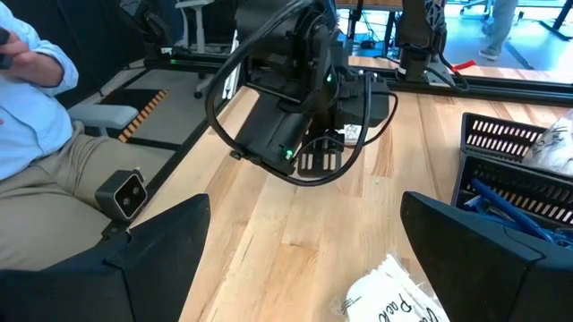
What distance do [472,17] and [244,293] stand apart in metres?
4.983

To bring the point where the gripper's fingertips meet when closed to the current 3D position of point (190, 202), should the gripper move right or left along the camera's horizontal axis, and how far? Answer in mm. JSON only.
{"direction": "left", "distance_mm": 42}

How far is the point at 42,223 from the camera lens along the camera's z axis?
23.52 inches

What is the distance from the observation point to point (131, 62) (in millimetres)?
3044

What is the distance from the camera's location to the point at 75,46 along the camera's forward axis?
2.338 m

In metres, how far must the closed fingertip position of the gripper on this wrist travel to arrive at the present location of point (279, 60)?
0.166

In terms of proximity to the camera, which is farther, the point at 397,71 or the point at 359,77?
the point at 397,71

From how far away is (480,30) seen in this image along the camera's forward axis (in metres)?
3.543

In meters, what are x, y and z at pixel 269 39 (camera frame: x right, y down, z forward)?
(-0.013, -0.095, 0.231)

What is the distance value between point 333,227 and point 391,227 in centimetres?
7.0

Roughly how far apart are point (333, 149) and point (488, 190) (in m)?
0.192

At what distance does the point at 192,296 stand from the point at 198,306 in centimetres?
1.2

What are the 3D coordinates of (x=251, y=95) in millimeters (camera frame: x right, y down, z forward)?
(-72, -136, 620)

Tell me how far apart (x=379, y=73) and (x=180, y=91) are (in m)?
2.239

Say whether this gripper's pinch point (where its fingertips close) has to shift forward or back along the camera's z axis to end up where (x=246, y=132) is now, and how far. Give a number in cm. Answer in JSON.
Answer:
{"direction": "forward", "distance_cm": 16.9}

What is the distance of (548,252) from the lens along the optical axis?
62mm

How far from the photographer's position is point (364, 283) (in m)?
0.276

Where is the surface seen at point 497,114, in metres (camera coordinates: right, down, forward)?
(0.400, -0.084, 0.546)

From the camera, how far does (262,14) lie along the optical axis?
230 mm

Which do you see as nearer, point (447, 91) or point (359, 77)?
point (359, 77)

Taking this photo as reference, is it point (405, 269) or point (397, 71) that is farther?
point (397, 71)

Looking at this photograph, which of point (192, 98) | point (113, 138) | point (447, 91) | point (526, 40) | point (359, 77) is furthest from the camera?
point (526, 40)

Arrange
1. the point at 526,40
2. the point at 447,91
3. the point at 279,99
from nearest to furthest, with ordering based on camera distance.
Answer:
the point at 279,99 < the point at 447,91 < the point at 526,40

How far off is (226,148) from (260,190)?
113 millimetres

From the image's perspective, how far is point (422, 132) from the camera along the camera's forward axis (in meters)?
0.504

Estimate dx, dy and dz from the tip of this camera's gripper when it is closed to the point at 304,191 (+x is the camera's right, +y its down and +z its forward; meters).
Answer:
(0.016, 0.026, 0.291)

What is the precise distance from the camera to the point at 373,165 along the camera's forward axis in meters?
0.441
